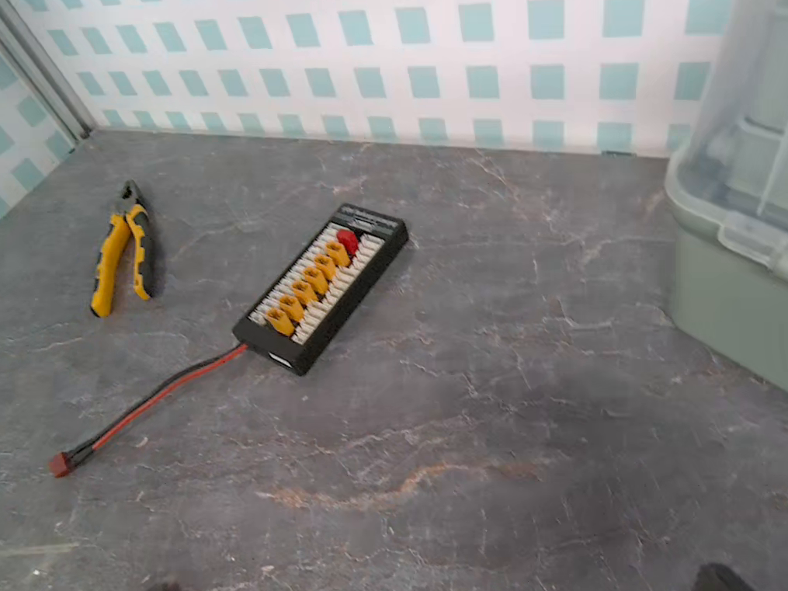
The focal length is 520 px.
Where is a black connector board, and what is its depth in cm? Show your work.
Location: (289, 326)
Endpoints: (265, 355), (376, 213)
Apparent size = √((376 - 265)² + (355 - 213)²) = 180 px
Real size ≈ 14.4 cm
Depth = focal length × real size / apparent size = 520 × 14.4 / 180 = 41.6 cm
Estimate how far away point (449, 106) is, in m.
0.526
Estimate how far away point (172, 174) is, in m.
0.585
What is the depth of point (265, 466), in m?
0.342
